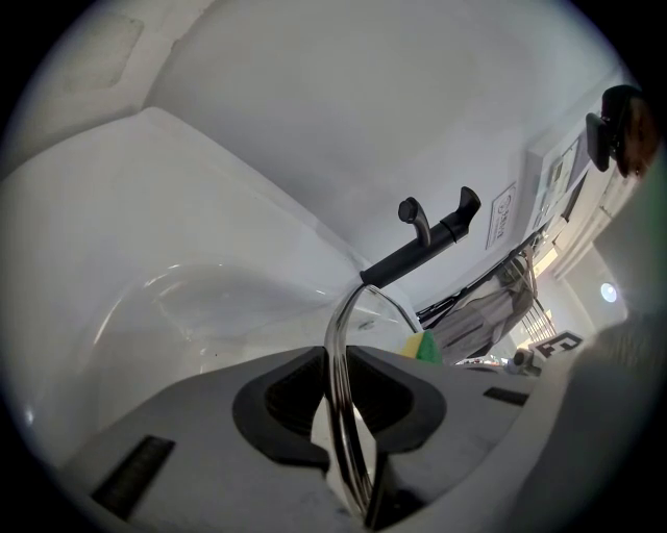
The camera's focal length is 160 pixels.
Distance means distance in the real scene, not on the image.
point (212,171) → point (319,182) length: 0.129 m.
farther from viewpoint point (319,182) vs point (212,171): Point (319,182).
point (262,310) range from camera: 0.105 m.
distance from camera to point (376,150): 0.180 m.
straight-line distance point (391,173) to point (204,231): 0.244 m.
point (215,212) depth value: 0.092 m.
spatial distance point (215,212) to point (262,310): 0.078 m.
